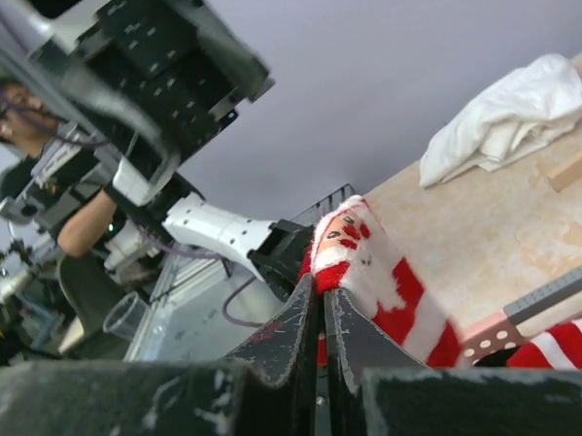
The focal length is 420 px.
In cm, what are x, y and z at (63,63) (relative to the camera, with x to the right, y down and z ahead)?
(-12.9, -8.8, 25.4)

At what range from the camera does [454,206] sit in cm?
56.6

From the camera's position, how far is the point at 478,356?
12.69 inches

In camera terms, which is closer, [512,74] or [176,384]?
[176,384]

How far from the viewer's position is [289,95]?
732 millimetres

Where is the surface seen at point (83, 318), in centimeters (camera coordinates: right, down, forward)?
(-112.4, 55.1, 240.0)

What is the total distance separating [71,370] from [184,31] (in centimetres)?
28.0

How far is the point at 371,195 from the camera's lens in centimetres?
73.4

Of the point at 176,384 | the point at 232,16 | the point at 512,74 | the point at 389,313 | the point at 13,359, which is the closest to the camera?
the point at 176,384

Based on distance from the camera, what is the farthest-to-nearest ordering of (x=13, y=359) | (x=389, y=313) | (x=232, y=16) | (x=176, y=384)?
(x=13, y=359), (x=232, y=16), (x=389, y=313), (x=176, y=384)

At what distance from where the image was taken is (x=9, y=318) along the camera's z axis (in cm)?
299.3

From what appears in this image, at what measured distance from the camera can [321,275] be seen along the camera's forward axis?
13.3cm

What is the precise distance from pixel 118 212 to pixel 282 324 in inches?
60.94

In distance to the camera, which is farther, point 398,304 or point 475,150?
point 475,150

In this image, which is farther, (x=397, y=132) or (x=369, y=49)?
(x=397, y=132)

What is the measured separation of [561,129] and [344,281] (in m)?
0.515

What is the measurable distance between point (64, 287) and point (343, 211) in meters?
2.498

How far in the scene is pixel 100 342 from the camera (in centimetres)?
250.7

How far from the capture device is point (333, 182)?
0.819 metres

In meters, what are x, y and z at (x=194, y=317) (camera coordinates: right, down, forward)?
(-0.186, 0.195, 0.848)

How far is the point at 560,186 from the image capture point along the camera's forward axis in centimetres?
45.3

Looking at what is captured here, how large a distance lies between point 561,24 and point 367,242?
71.1 centimetres

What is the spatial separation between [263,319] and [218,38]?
0.519m
